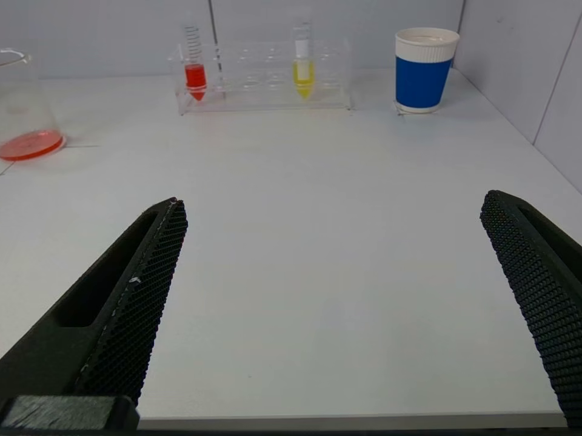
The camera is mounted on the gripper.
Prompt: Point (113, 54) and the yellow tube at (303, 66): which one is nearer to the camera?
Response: The yellow tube at (303, 66)

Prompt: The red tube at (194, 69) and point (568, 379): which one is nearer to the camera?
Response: Point (568, 379)

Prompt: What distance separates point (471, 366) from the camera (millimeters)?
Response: About 231 millimeters

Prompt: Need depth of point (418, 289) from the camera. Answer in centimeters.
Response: About 28.1 centimeters

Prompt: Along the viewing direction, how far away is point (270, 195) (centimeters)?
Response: About 38.4 centimeters

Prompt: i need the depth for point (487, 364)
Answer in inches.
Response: About 9.1 inches

